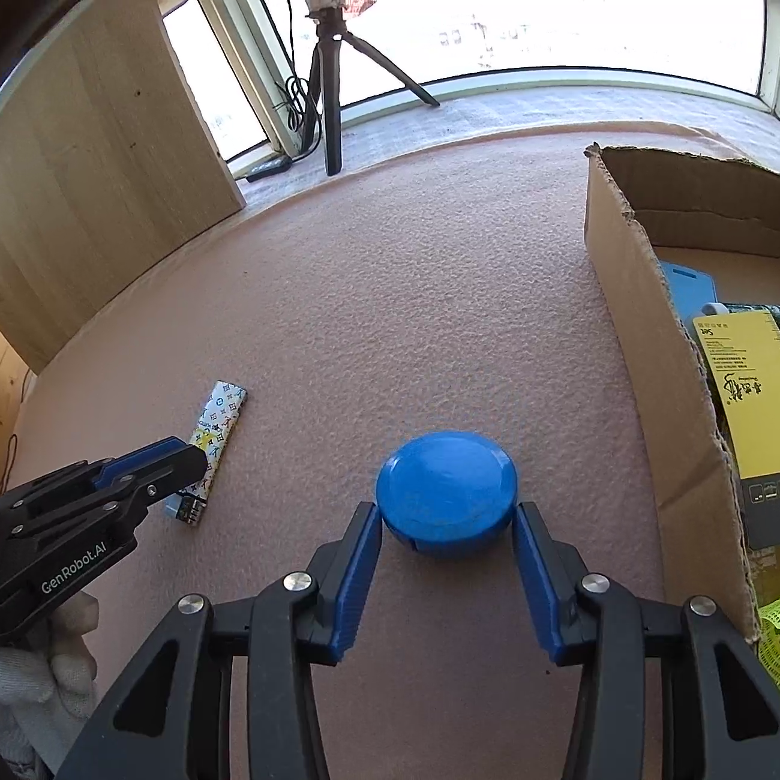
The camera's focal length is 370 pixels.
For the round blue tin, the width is 0.047 metres.
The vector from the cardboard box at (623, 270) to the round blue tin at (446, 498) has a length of 0.109 metres.
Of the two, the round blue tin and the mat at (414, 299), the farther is the mat.
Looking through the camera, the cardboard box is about 0.125 metres away.
